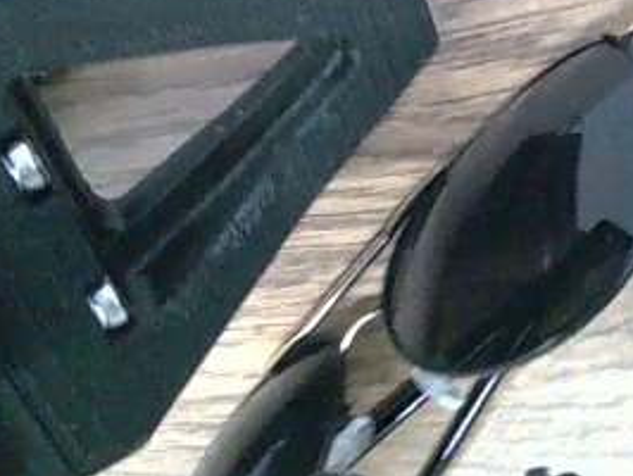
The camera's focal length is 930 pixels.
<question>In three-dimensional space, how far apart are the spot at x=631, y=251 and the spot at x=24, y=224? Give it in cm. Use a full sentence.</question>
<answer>The 3D distance between the spot at x=631, y=251 and the spot at x=24, y=224 comes to 7.6 centimetres.</answer>
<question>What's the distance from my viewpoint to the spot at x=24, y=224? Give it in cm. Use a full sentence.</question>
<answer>The spot at x=24, y=224 is at a depth of 11.8 centimetres.</answer>
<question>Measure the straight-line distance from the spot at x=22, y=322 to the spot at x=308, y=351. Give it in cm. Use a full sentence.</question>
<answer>The straight-line distance between the spot at x=22, y=322 and the spot at x=308, y=351 is 7.6 centimetres.</answer>
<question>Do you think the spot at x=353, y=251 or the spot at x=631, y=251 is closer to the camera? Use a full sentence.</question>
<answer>The nearer to the camera, of the spot at x=353, y=251 and the spot at x=631, y=251, is the spot at x=631, y=251.</answer>
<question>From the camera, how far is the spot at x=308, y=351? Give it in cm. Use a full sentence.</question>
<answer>The camera's distance to the spot at x=308, y=351 comes out to 18.6 centimetres.</answer>
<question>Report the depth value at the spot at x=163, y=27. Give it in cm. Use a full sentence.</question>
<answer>The spot at x=163, y=27 sits 12.2 centimetres from the camera.</answer>
